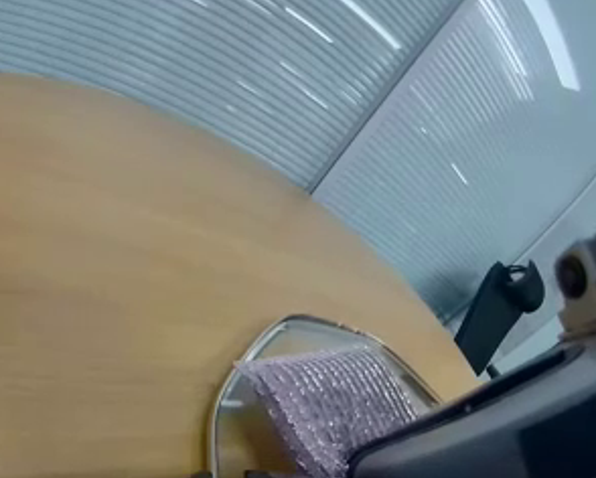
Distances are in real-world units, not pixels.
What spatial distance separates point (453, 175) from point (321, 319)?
91.9 cm

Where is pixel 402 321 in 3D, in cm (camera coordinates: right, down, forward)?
(15.7, 11.4, 44.6)

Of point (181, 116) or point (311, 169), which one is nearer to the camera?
point (181, 116)

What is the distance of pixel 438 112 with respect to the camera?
2.847 ft

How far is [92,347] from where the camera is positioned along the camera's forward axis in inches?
4.12

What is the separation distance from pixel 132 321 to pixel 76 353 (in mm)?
37

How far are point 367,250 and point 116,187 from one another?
0.539 meters

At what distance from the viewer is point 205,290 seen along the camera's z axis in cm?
19.3

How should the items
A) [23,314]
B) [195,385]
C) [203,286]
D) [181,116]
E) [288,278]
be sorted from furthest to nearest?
[181,116], [288,278], [203,286], [195,385], [23,314]

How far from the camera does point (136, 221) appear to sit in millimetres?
206

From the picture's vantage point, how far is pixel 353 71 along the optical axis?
74.8cm

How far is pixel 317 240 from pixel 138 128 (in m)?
0.301

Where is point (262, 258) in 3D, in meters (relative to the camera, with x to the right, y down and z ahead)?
(-0.033, 0.018, 0.293)

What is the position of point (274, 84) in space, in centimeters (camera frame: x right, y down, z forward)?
(-4.1, -35.5, 70.3)

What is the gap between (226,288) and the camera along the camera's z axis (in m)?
0.211

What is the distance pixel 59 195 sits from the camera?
0.173 meters

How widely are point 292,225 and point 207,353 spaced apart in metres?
0.316

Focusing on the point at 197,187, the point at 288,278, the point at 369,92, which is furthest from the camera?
the point at 369,92

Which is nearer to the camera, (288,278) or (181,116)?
(288,278)

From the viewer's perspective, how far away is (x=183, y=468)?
0.289 ft

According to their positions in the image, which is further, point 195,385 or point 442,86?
point 442,86

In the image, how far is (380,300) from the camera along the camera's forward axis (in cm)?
44.7

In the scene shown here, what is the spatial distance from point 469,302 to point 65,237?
5.358 ft
